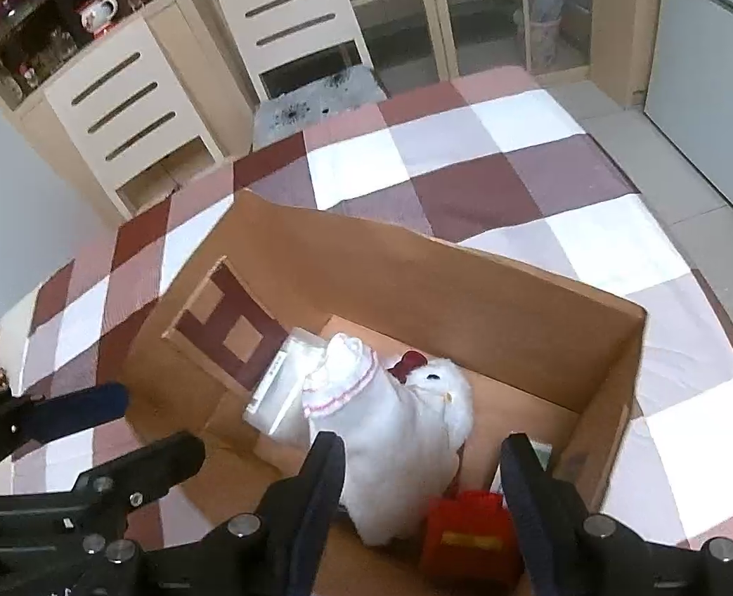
The distance from the camera to the spot at (575, 3) is 1346 millimetres.
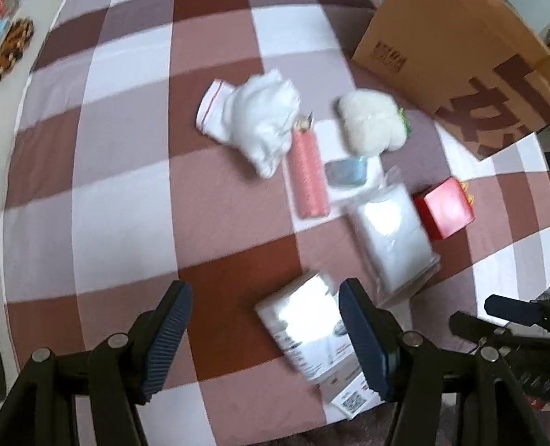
The distance from the camera to the spot at (484, 189) is 302 millimetres.
